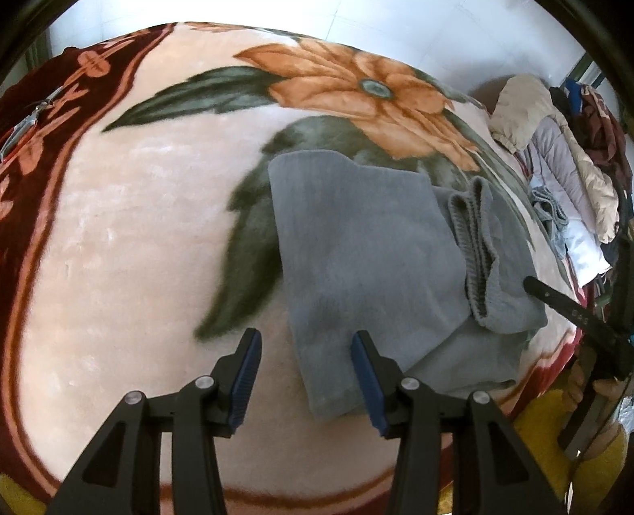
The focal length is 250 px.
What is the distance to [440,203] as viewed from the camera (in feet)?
0.689

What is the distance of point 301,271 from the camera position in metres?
0.137

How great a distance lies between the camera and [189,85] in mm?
244

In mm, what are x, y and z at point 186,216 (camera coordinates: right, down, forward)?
(-88, -29, 149)

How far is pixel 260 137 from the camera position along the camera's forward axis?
209 mm

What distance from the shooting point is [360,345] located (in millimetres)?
103

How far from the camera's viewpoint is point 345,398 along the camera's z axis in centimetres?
11.3

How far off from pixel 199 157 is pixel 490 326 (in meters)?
0.279

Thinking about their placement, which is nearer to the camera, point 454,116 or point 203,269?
point 203,269

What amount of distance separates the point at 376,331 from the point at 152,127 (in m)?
0.270

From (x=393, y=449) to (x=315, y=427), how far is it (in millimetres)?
64

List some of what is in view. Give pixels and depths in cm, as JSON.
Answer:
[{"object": "ribbed waistband", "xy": [473, 246], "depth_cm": 19.1}, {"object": "orange flower", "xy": [329, 91], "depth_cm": 33.0}]

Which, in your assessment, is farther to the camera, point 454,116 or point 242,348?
point 454,116

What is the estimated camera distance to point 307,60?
0.358 metres

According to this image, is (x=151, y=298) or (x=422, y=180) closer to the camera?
(x=151, y=298)

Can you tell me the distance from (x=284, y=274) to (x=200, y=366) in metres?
0.069

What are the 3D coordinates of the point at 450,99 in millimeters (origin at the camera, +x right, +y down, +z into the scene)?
(351, -415, 478)

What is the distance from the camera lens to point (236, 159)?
0.187 m
